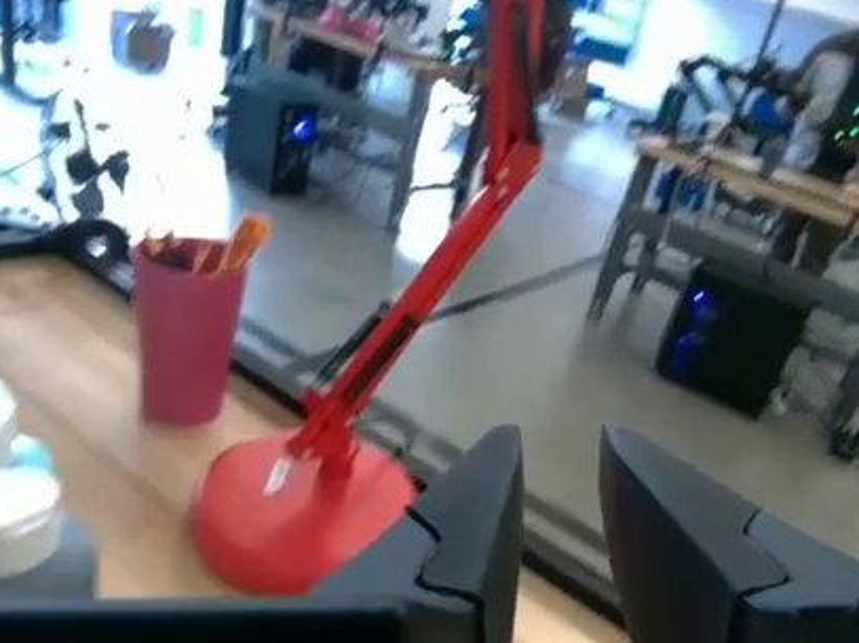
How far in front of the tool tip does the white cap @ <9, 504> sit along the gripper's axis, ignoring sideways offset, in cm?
Approx. 8.3 cm.

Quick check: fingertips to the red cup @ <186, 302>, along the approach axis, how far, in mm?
Approx. 353 mm.

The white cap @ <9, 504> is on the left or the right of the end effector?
Left.

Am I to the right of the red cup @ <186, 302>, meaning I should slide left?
Yes.

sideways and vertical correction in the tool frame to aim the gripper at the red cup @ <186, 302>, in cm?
23.3 cm left, 8.5 cm down.

